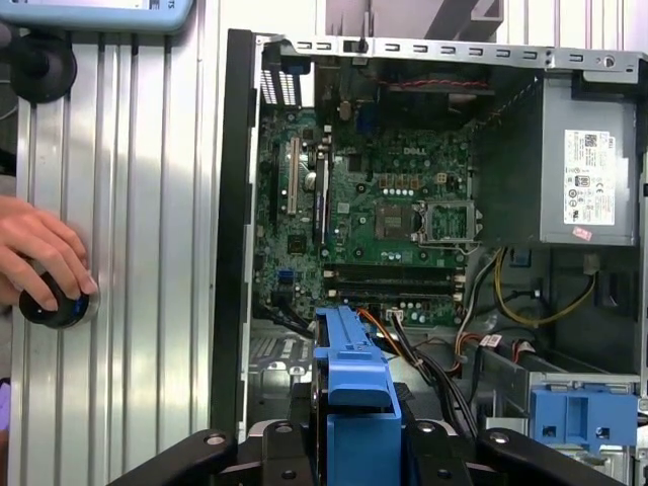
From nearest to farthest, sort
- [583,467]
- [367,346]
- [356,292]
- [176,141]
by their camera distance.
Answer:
[583,467] < [367,346] < [356,292] < [176,141]

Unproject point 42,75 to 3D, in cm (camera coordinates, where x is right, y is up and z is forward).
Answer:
(-33.0, 20.3, 46.8)

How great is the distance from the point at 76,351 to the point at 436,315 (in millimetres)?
426

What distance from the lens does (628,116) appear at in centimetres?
32.7

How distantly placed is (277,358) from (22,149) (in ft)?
1.339

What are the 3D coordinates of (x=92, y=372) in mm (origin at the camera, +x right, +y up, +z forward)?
(-272, -148, 474)

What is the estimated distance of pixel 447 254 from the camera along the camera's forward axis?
462 mm

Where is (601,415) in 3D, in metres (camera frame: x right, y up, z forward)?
(0.219, -0.131, 0.310)

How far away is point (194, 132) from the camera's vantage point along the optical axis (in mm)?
483

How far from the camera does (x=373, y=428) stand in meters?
0.115

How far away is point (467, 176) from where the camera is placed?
464 millimetres

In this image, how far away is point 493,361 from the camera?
1.226 ft

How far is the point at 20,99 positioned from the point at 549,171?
0.582 m

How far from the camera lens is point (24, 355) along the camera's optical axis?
1.549 ft

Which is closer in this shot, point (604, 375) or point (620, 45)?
point (604, 375)

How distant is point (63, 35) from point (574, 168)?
57.1 cm

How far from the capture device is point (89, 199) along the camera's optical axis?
47.8cm

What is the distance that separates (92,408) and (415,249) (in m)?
0.425

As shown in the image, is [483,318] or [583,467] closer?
[583,467]

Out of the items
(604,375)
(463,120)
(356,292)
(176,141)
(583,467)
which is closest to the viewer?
(583,467)

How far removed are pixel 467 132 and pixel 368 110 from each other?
12.7 centimetres

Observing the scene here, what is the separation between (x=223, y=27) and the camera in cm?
48.7

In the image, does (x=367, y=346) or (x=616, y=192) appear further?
(x=616, y=192)
